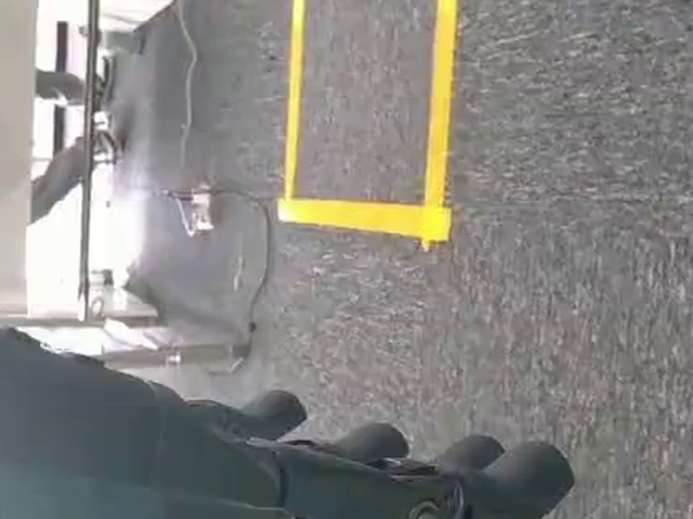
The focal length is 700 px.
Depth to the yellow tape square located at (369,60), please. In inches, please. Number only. 37.9
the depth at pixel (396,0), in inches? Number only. 36.5
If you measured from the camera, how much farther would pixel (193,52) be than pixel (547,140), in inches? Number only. 33.1
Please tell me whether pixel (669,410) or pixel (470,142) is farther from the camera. pixel (470,142)
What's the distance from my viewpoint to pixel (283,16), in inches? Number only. 47.0
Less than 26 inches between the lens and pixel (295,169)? no
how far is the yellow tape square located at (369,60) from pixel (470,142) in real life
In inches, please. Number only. 10.2
